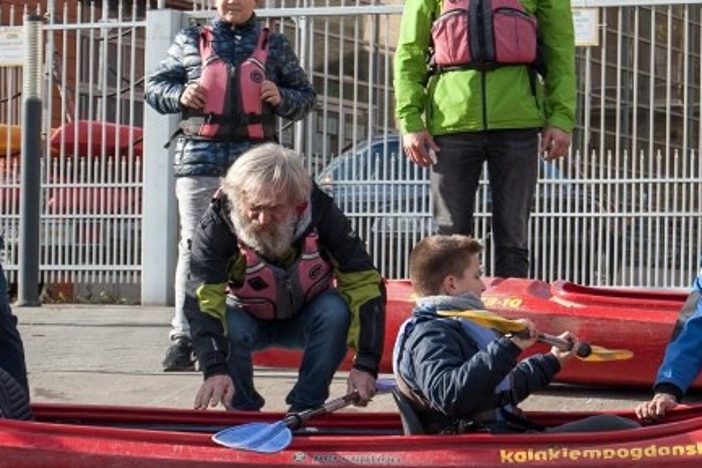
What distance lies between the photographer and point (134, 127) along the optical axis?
16198mm

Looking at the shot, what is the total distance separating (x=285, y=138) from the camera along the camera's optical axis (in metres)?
15.6

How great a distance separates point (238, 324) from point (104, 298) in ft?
25.7

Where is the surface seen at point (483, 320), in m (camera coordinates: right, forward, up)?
(0.43, 7.49, -0.28)

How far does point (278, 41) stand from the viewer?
10.1m

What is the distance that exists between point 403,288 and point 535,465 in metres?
3.31

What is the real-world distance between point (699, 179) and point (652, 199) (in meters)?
0.32

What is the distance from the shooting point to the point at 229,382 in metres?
8.26

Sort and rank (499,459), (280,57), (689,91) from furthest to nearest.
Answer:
(689,91), (280,57), (499,459)

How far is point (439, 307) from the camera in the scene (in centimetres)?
751

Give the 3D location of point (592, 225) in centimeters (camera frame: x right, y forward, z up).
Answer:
(153, 1472, 6)

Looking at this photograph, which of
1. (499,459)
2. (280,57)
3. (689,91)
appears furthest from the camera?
(689,91)

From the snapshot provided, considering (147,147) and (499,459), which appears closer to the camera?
(499,459)

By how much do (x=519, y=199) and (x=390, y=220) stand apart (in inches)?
206

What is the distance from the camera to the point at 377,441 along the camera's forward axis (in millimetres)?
7495

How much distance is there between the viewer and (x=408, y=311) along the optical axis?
410 inches

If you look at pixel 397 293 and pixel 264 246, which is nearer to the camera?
pixel 264 246

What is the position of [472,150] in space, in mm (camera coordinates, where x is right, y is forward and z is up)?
(521, 9939, 360)

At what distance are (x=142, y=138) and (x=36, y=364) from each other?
5.27 meters

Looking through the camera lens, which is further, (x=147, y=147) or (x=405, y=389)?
(x=147, y=147)

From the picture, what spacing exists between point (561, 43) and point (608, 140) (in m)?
4.94

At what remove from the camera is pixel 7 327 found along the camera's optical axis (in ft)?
28.3

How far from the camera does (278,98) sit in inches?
390
